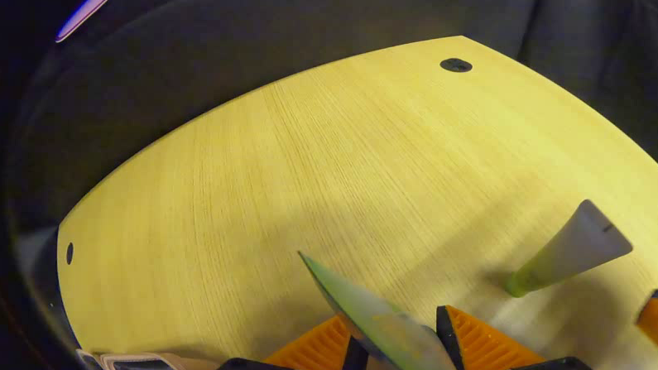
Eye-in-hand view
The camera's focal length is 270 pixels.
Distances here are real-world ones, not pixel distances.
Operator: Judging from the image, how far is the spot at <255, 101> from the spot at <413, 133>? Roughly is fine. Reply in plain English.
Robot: Around 0.26 meters.
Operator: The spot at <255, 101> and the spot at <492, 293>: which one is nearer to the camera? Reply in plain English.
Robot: The spot at <492, 293>.
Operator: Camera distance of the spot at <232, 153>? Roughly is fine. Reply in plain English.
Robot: The spot at <232, 153> sits about 0.34 meters away.
